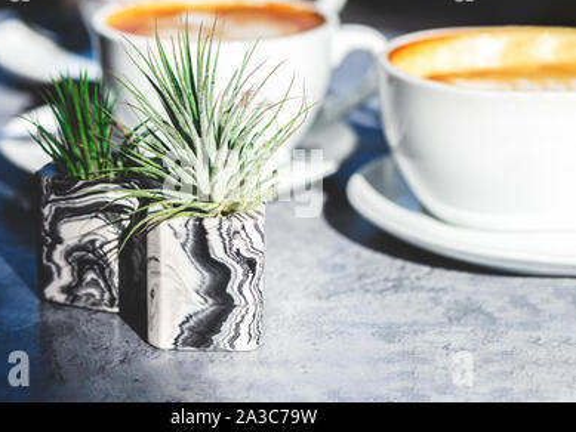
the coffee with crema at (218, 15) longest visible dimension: 101 mm
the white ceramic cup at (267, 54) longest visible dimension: 119 mm
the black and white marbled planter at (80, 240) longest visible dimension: 46 mm
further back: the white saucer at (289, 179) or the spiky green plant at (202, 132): The white saucer
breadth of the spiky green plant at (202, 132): 68 mm
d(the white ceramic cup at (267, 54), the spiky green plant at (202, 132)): 99 mm
